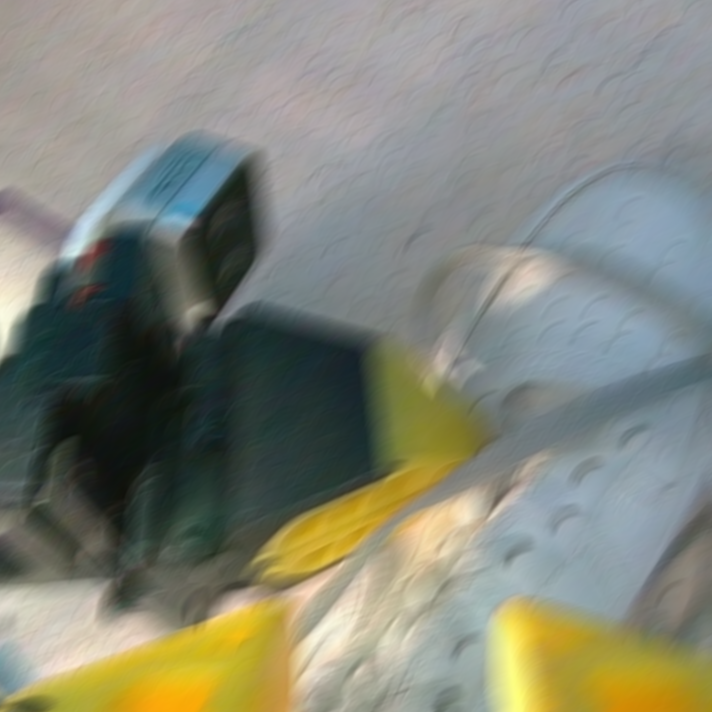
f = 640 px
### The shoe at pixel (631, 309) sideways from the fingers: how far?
6.2 centimeters right

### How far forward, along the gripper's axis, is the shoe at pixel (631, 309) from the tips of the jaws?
9.0 centimeters

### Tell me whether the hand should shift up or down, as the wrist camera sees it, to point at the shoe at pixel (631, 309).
up

